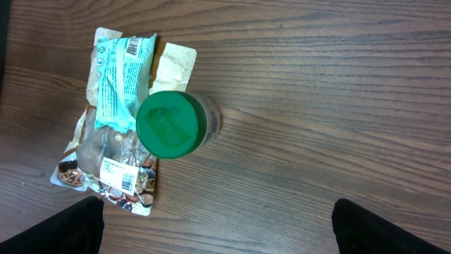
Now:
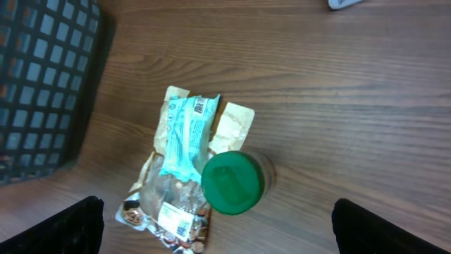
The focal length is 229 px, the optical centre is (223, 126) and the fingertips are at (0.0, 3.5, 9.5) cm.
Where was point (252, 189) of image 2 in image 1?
[192, 129]
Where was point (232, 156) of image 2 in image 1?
[167, 96]
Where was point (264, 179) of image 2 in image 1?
[206, 119]
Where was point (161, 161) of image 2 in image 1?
[95, 113]
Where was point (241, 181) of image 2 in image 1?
[179, 122]
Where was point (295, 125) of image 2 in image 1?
[240, 63]
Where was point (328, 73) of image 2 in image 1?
[271, 3]
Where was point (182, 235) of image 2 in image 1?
[128, 189]
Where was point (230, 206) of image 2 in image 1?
[169, 150]
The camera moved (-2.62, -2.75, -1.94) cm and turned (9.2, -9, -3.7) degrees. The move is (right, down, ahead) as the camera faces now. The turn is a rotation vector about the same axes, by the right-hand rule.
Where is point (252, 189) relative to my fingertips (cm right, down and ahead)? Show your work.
In image 1: (192, 129)
Lens distortion: small
Corrected for the turn = (192, 129) rotated by (-9.2, 9, 3.7) degrees = (227, 165)
Disparity in x = 227 - 252 = -25 px
Pixels from centre = 227 - 223 = 4 px
Depth = (focal length · move right - pixels from centre · move ahead) / disparity = (229 · (-2.62) - 4 · (-1.94)) / (-25) = (-599.98 - (-7.76)) / (-25) = -592.22 / (-25) = 23.7 cm
Right of the camera = (x - centre x) · depth / focal length = (252 - 223) · 23.7 / 229 = 3.0 cm
Down from the camera = (y - centre y) · depth / focal length = (189 - 126) · 23.7 / 229 = 6.5 cm
Offset = (right, down, depth) - fingertips = (3.0, 6.5, 23.7) - (0.0, 3.5, 9.5) = (3.0, 3.0, 14.2) cm
Between the fingers? no
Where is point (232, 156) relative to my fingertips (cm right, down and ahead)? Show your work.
In image 1: (167, 96)
Lens distortion: small
Corrected for the turn = (167, 96) rotated by (-9.2, 9, 3.7) degrees = (205, 131)
Disparity in x = 205 - 232 = -27 px
Pixels from centre = 205 - 223 = -18 px
Depth = (focal length · move right - pixels from centre · move ahead) / disparity = (229 · (-2.62) - (-18) · (-1.94)) / (-27) = (-599.98 - 34.92) / (-27) = -634.9 / (-27) = 23.5 cm
Right of the camera = (x - centre x) · depth / focal length = (232 - 223) · 23.5 / 229 = 0.9 cm
Down from the camera = (y - centre y) · depth / focal length = (156 - 126) · 23.5 / 229 = 3.1 cm
Offset = (right, down, depth) - fingertips = (0.9, 3.1, 23.5) - (0.0, 3.5, 9.5) = (0.9, -0.4, 14.0) cm
Between the fingers? no
